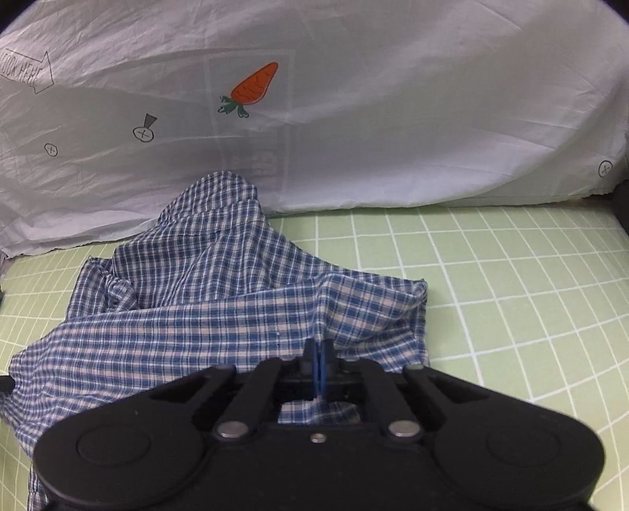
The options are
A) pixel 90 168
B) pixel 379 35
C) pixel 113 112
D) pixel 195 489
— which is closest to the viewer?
pixel 195 489

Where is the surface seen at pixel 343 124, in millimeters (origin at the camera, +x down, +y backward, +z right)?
(-141, -254, 22)

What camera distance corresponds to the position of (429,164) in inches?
10.97

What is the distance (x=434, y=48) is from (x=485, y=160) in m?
0.132

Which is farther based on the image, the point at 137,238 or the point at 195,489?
the point at 137,238

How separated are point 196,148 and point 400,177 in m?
0.223

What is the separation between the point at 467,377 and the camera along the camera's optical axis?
0.175 m

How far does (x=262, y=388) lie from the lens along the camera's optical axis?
7.4 cm

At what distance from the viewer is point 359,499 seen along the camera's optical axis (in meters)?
0.037

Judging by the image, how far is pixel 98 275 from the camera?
0.240m

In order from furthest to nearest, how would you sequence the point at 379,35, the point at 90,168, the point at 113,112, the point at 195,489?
the point at 90,168 → the point at 113,112 → the point at 379,35 → the point at 195,489

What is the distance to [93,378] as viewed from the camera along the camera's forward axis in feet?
0.556

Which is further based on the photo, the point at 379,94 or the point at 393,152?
the point at 393,152

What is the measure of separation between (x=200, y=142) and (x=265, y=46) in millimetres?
128

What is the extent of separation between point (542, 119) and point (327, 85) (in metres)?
0.227

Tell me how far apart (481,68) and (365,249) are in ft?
0.695

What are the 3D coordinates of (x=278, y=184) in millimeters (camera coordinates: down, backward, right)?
(-96, -312, -46)

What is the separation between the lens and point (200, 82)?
0.697 ft

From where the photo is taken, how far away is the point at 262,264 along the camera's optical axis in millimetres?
235

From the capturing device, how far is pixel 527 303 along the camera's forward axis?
8.17 inches

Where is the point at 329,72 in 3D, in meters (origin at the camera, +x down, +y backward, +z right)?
(-0.173, -0.213, 0.007)

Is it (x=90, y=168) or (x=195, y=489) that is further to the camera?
(x=90, y=168)

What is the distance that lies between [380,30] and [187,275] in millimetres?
265
